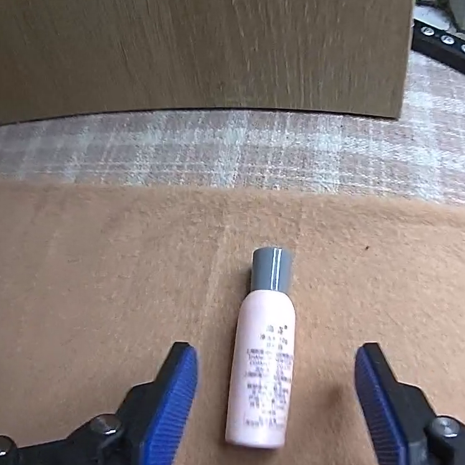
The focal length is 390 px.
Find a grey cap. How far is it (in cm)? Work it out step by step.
Position in the image: (270, 263)
Edge pixels: (270, 289), (272, 246)
Apparent size = sqrt((272 - 270)^2 + (289 - 246)^2) = 43 px
Actual size ≈ 1.7 cm
Distance = focal length * actual size / apparent size = 390 * 1.7 / 43 = 15.4 cm
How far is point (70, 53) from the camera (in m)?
0.189
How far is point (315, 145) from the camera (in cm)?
18.6
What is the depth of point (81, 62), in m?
0.194
